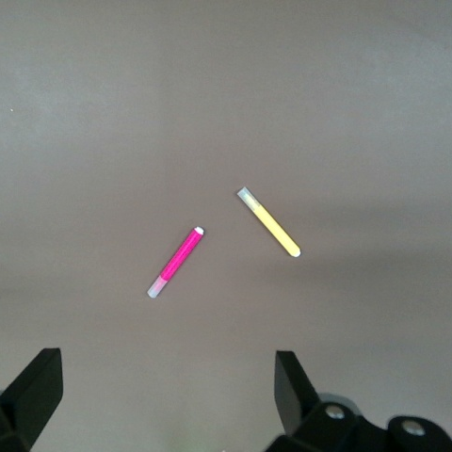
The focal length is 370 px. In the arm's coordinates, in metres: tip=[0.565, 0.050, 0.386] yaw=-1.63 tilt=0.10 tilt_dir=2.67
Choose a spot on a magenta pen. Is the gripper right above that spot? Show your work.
Magenta pen: pixel (190, 242)
Where the gripper would land: (196, 213)
Gap right in the picture: about -0.009 m
Gap up in the picture: about -0.043 m
Picture right, in the arm's axes = (cos(yaw), sin(yaw)) = (cos(-1.63), sin(-1.63)) = (-0.059, -0.998)
Picture up, in the arm's axes = (-sin(yaw), cos(yaw)) = (0.998, -0.059)
Move = gap right * picture right + gap up * picture up = -0.009 * (-0.059, -0.998) + (-0.043) * (0.998, -0.059) = (-0.042, 0.012) m
Goal = tip + move = (0.565, 0.050) + (-0.042, 0.012) = (0.523, 0.062) m
Length of the move = sqrt((-0.042)^2 + 0.012^2) = 0.044 m
Lined up (within 0.02 m)? 0.044 >= 0.02, so no
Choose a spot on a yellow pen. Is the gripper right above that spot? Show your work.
Yellow pen: pixel (274, 228)
Where the gripper would land: (196, 213)
Gap right in the picture: about 0.115 m
Gap up in the picture: about -0.021 m
Picture right, in the arm's axes = (cos(yaw), sin(yaw)) = (cos(-1.63), sin(-1.63)) = (-0.059, -0.998)
Picture up, in the arm's axes = (-sin(yaw), cos(yaw)) = (0.998, -0.059)
Move = gap right * picture right + gap up * picture up = 0.115 * (-0.059, -0.998) + (-0.021) * (0.998, -0.059) = (-0.028, -0.114) m
Goal = tip + move = (0.565, 0.050) + (-0.028, -0.114) = (0.537, -0.064) m
Length of the move = sqrt((-0.028)^2 + (-0.114)^2) = 0.117 m
Lined up (within 0.02 m)? 0.117 >= 0.02, so no
